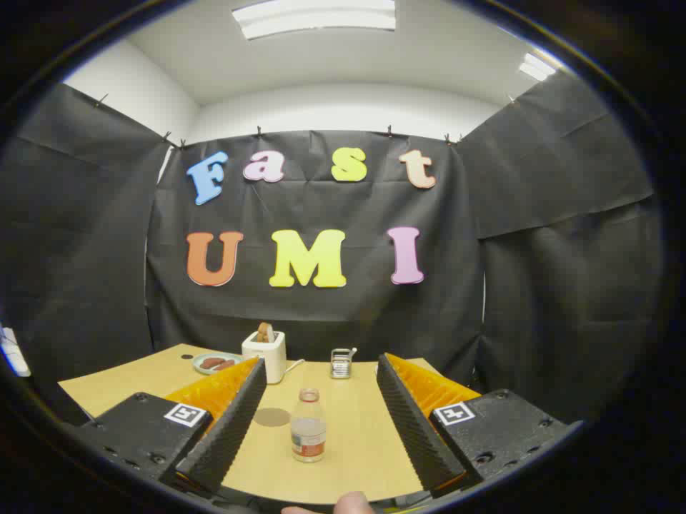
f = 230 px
<question>How far off is the bottle at <309, 425> from the tabletop at <356, 435>?
(A) 10 centimeters
(B) 21 centimeters</question>
<answer>(B) 21 centimeters</answer>
<question>How far off is point <463, 228> from point <145, 216>?
(A) 181 centimeters
(B) 359 centimeters</question>
<answer>(A) 181 centimeters</answer>
<question>How far off is point <499, 233> from point <190, 277>?
(A) 155 centimeters
(B) 80 centimeters
(C) 299 centimeters</question>
<answer>(A) 155 centimeters</answer>
<question>How far off is point <146, 339> from point <269, 144>?
(A) 152 centimeters
(B) 334 centimeters</question>
<answer>(A) 152 centimeters</answer>
<question>Which would the camera see as farther away: the tabletop at <356, 435> or point <269, 144>?
(A) the tabletop at <356, 435>
(B) point <269, 144></question>
<answer>(B) point <269, 144></answer>
